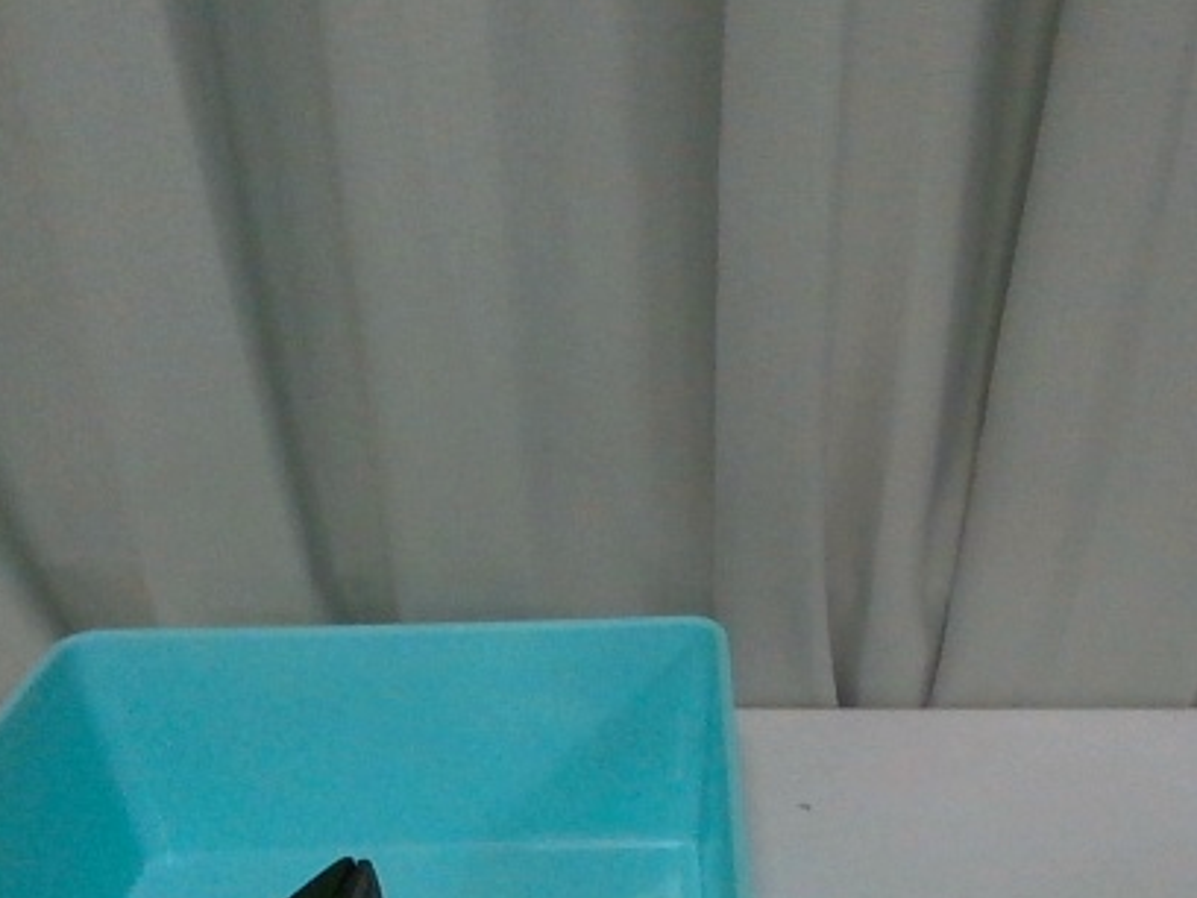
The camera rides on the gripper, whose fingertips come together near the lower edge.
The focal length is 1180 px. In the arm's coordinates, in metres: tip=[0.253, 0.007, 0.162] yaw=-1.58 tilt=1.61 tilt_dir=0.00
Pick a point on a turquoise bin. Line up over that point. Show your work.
Turquoise bin: at (673, 752)
Where the gripper would land: below the image
Offset right in the image ≈ -0.027 m
Offset up in the image ≈ 0.307 m
Image right, in the arm's axes = (cos(yaw), sin(yaw)) = (cos(-1.58), sin(-1.58)) = (-0.009, -1.000)
Image up, in the arm's axes = (-sin(yaw), cos(yaw)) = (1.000, -0.009)
Move = offset right × image right + offset up × image up = -0.027 × (-0.009, -1.000) + 0.307 × (1.000, -0.009) = (0.307, 0.024) m
Goal = tip + move = (0.253, 0.007) + (0.307, 0.024) = (0.560, 0.031) m
Distance to move = √(0.307² + 0.024²) = 0.308 m
Already lined up (within 0.02 m)? 0.308 ≥ 0.02, so no
